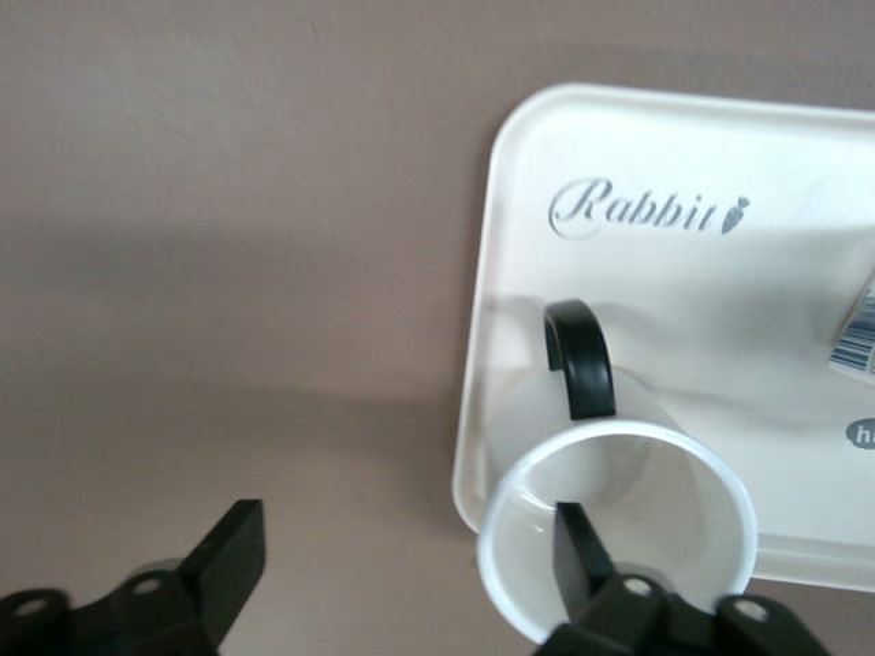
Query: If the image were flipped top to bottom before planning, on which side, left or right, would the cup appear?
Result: Right
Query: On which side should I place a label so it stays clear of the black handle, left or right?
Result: Left
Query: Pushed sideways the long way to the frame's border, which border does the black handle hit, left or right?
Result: Left
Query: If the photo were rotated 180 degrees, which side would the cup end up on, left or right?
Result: Left
